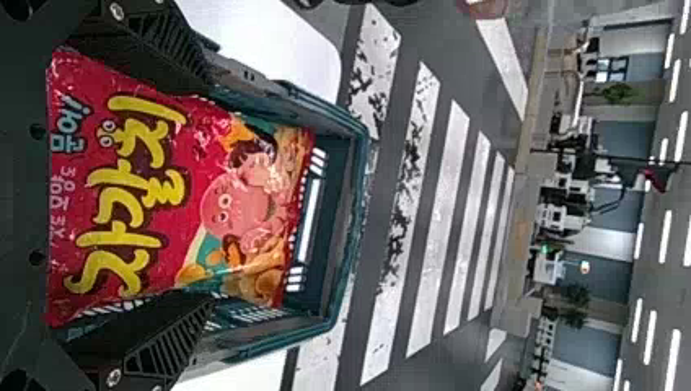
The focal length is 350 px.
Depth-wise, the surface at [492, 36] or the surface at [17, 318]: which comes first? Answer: surface at [17, 318]
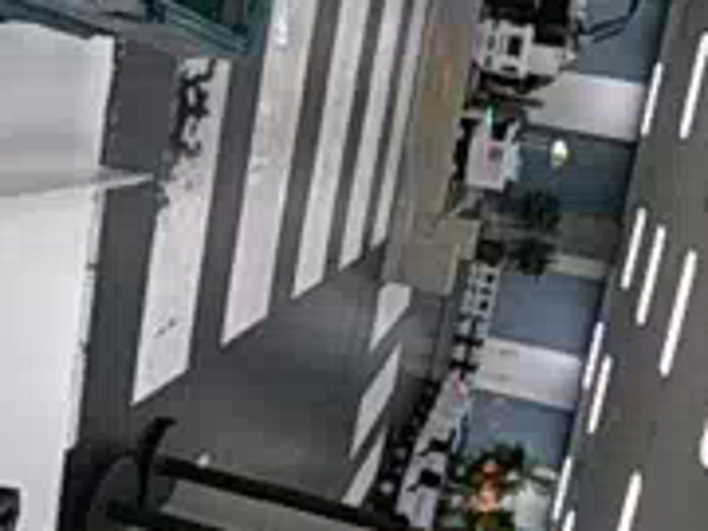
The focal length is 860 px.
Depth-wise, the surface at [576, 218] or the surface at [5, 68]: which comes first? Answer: surface at [5, 68]
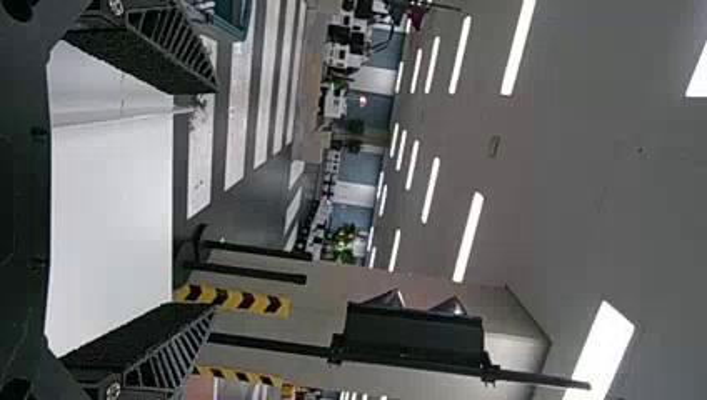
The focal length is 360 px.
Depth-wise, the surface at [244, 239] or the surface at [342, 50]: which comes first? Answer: surface at [244, 239]
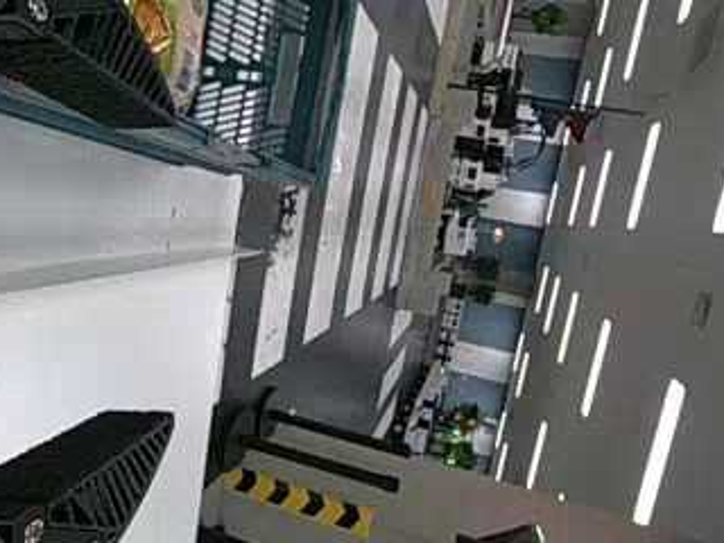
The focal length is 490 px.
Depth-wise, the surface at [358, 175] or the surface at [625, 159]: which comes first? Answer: surface at [358, 175]
